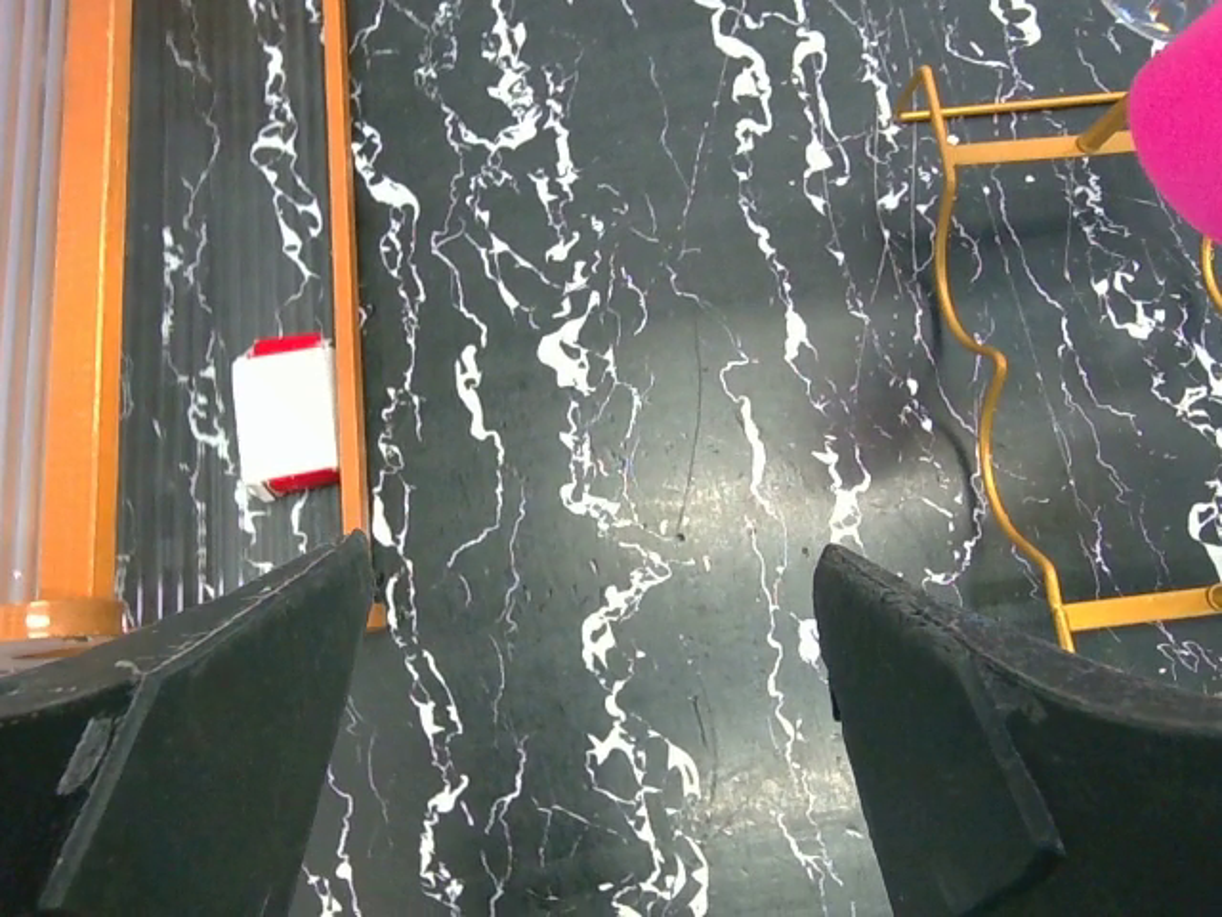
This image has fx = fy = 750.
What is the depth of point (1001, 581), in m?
0.379
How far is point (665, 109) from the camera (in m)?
0.435
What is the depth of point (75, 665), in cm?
8.4
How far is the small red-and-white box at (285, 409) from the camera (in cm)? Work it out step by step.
True size ≈ 7.9 cm
Opposite edges: (281, 339), (290, 491)
Apparent size = √((290 - 281)² + (491 - 339)²) = 152 px
Depth = focal length · true size / apparent size = 750 · 7.9 / 152 = 39.0 cm
